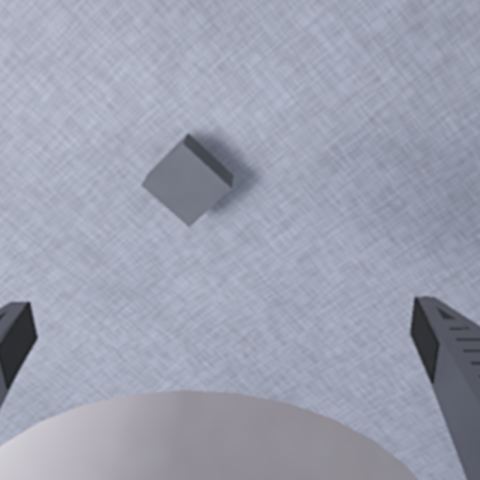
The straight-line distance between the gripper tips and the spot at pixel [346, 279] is 5.7 inches.
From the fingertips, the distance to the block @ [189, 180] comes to 4.1 inches.
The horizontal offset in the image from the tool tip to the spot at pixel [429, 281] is 4.0 inches right.
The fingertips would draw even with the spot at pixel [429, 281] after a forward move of 4.6 inches.
